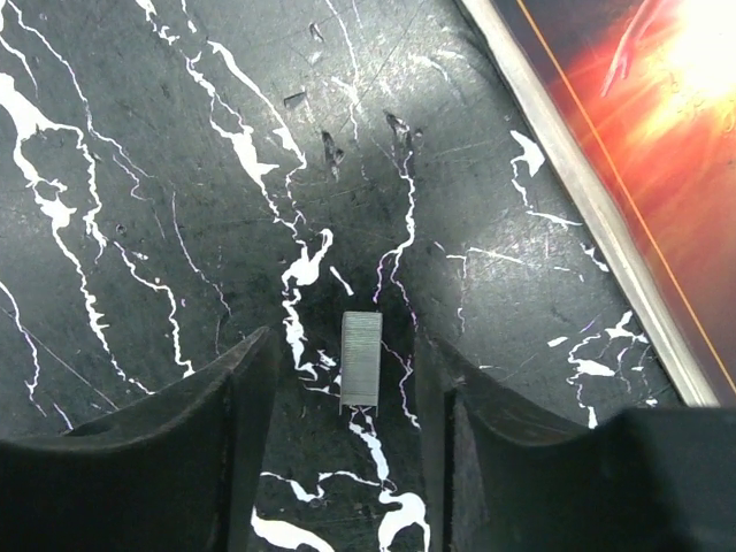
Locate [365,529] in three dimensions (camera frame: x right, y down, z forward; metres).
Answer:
(-0.001, 0.096, 0.186)

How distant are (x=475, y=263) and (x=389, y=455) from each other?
7.6 cm

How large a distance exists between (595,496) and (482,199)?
4.92 inches

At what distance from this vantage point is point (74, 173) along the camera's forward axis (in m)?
0.155

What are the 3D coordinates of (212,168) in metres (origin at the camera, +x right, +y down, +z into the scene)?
(-0.048, -0.033, 0.154)

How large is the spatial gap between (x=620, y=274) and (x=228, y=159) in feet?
0.420

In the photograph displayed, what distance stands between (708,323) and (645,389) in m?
0.037

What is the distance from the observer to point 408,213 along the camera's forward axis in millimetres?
156

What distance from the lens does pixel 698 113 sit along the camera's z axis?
0.434 ft

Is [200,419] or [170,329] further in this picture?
[170,329]

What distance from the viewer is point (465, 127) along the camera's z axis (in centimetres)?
14.9

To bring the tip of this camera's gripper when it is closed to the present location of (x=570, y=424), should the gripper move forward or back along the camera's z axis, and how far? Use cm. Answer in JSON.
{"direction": "back", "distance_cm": 6.0}

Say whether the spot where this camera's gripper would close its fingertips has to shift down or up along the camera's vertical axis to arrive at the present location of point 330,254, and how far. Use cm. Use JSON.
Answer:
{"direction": "up", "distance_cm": 2.6}

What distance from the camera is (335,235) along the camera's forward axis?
6.23 inches

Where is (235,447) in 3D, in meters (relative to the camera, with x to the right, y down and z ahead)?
(-0.026, 0.033, 0.095)

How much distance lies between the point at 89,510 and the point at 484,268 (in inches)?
5.12

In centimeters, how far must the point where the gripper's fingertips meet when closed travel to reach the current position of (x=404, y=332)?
2.6

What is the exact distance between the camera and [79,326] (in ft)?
0.552

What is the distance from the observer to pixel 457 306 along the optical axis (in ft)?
0.536

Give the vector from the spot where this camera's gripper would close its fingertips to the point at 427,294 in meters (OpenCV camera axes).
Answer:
(0.026, -0.013, 0.013)

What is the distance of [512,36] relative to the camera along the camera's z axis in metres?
0.122

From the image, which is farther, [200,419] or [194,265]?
[194,265]

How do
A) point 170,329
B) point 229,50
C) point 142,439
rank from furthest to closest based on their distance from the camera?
point 170,329
point 229,50
point 142,439

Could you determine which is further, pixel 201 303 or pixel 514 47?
pixel 201 303

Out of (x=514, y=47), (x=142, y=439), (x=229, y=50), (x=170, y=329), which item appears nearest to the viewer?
(x=142, y=439)

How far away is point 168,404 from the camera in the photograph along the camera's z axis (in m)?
0.087

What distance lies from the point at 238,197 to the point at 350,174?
3.6cm
